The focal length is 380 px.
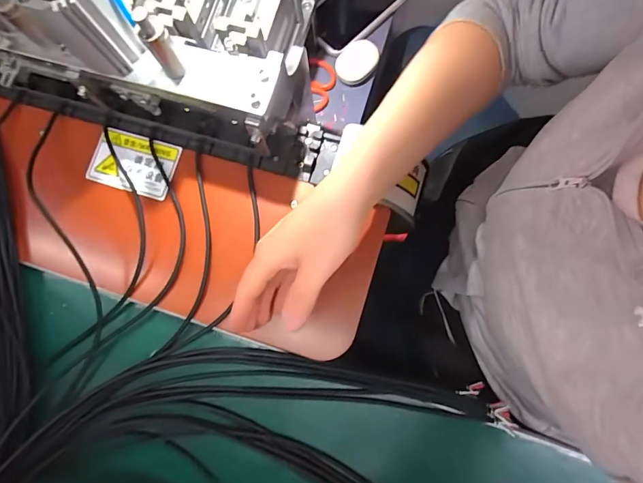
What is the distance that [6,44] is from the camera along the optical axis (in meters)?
0.304

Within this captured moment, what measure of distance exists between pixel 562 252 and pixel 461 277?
13.9cm

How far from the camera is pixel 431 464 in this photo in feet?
1.074

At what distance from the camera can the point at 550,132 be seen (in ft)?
0.913

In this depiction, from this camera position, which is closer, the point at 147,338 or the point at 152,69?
the point at 152,69

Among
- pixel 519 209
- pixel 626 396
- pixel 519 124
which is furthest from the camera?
pixel 519 124

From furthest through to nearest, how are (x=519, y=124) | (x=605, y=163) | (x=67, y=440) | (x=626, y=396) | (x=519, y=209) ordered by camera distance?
(x=519, y=124)
(x=67, y=440)
(x=519, y=209)
(x=605, y=163)
(x=626, y=396)

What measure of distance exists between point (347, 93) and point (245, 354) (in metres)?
0.354

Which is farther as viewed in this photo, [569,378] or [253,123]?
[253,123]

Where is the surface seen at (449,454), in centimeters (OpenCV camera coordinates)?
(10.8, 18.0, 32.7)

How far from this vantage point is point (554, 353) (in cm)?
20.4

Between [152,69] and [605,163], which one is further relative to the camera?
[152,69]

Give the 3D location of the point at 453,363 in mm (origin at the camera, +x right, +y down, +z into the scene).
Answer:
(133, 123, 392)

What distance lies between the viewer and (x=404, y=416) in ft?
1.091

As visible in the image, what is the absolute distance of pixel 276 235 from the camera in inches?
10.44

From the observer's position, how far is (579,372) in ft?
0.624

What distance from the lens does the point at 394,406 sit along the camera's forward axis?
13.10 inches

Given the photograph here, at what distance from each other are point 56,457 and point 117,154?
27.5 centimetres

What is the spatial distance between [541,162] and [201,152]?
29.1 centimetres

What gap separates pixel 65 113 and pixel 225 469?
376mm

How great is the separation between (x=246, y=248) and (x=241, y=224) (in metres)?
0.024

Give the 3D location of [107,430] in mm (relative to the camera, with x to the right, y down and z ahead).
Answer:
(-188, 165, 333)

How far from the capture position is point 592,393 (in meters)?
0.181
